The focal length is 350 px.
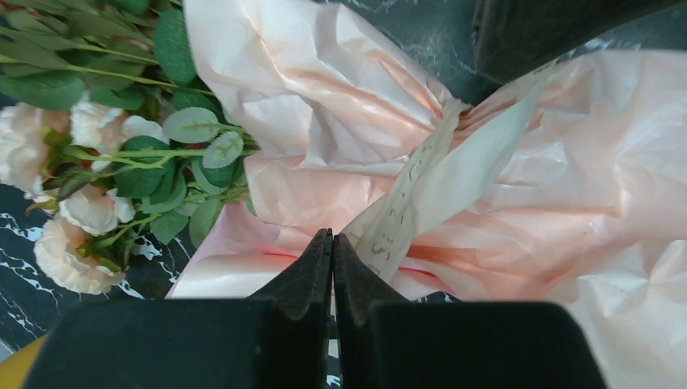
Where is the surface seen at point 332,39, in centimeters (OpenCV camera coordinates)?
(-0.2, -8.2, 18.1)

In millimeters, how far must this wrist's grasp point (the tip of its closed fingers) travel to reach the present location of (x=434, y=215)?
46

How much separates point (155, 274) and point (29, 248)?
0.167m

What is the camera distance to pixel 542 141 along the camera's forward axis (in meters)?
0.158

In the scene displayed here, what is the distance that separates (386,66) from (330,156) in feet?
0.211

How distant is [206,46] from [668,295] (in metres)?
0.239

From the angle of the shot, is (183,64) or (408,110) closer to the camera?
(408,110)

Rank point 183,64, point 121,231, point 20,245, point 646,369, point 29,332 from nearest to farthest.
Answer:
point 646,369
point 183,64
point 121,231
point 20,245
point 29,332

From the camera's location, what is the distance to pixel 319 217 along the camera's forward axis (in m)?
0.192

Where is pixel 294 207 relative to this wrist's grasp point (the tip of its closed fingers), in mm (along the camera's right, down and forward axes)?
(-21, -13, 40)

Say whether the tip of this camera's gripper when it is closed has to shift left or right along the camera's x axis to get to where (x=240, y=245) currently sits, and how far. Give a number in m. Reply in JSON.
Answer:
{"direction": "left", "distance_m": 0.063}

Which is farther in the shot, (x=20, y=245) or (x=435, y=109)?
(x=20, y=245)

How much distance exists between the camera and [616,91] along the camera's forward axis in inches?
6.35

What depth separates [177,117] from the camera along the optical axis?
0.224m

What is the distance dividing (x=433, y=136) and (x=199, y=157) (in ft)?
0.553

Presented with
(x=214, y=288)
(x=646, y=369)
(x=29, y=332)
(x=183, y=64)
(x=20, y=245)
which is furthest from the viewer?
(x=29, y=332)

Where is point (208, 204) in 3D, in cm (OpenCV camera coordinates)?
(-9.5, 0.5, 25.9)

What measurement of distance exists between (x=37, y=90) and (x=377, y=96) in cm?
21.7

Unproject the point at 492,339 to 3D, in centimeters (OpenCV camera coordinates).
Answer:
(1.4, 1.3, 3.1)

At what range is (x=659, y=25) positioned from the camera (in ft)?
0.611

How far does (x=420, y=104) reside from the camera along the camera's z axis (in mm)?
177

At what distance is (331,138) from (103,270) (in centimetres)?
25.2

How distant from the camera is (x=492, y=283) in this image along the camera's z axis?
0.191 meters

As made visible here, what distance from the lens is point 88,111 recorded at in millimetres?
228

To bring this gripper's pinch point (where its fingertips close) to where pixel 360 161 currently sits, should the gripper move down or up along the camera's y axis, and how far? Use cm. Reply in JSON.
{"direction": "up", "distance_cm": 3.4}

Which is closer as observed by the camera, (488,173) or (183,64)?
(488,173)

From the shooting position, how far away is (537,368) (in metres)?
0.030
